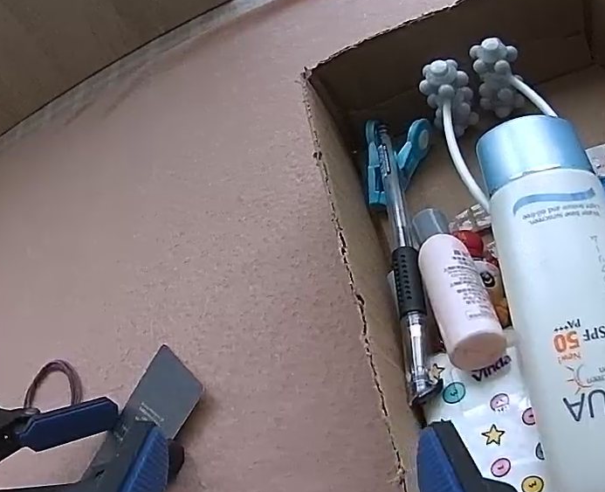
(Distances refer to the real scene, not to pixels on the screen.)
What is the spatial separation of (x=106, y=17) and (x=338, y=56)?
1.119 feet

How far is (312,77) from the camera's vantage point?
0.816 feet

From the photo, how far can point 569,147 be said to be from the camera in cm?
17.5

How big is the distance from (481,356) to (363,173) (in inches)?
5.12

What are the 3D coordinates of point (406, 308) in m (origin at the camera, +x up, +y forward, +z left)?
(-0.022, 0.189, -0.037)

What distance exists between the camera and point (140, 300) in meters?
0.308

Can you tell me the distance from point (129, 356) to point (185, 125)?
0.178m

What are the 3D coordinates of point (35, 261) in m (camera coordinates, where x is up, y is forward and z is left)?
(-0.009, 0.381, 0.206)

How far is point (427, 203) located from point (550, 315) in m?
0.110

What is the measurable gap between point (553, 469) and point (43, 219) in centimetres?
40.5

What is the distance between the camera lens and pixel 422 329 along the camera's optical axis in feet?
0.598

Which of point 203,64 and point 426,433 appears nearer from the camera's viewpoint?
point 426,433

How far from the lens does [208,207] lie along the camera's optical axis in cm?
32.4

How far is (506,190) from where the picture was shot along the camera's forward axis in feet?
0.573

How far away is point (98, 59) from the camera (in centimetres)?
50.7

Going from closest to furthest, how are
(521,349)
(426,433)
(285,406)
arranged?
(426,433)
(521,349)
(285,406)

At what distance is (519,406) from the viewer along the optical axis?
0.156 meters

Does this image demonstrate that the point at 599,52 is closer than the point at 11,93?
Yes

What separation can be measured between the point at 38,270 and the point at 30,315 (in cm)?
3.9

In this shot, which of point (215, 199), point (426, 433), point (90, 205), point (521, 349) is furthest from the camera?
point (90, 205)

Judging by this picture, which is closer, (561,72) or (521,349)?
(521,349)

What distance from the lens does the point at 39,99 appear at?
1.743 ft

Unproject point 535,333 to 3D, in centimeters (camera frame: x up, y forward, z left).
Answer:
(-2.5, 14.8, -6.9)
